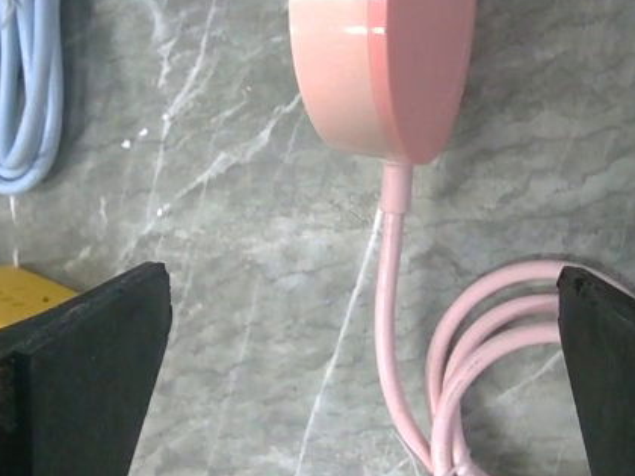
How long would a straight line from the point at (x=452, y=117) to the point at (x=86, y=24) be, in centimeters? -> About 19.2 cm, straight-line.
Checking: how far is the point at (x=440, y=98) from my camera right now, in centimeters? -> The camera is 19.9 cm from the point at (x=440, y=98).
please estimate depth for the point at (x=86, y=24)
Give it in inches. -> I'd estimate 12.3 in.
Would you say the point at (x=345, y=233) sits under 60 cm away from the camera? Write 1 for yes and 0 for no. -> 1
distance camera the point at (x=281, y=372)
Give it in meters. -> Maybe 0.286 m.
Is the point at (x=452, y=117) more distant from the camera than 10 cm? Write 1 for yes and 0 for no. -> 1
